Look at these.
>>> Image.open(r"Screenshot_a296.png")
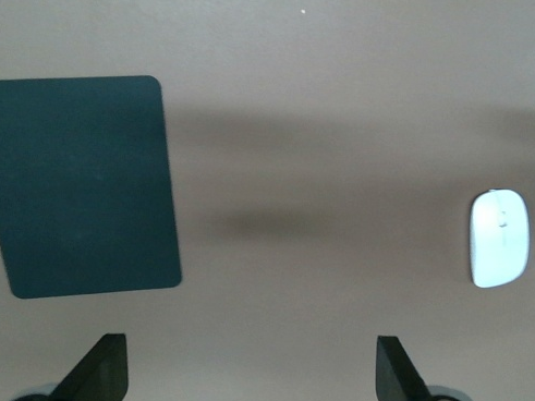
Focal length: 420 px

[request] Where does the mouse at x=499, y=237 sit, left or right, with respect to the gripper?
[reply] right
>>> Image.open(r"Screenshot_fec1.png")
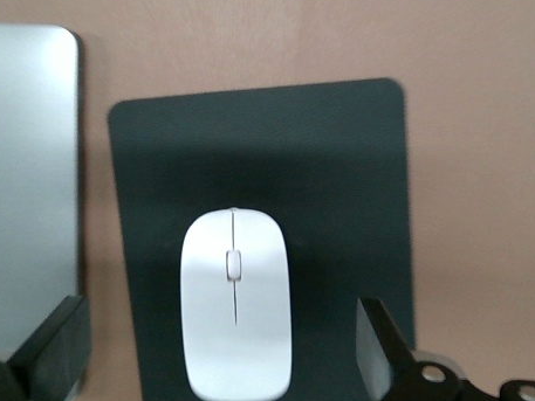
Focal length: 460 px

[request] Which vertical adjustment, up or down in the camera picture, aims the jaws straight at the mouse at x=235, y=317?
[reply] down
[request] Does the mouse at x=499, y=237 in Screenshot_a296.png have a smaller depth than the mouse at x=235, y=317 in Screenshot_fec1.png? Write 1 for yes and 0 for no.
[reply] 0
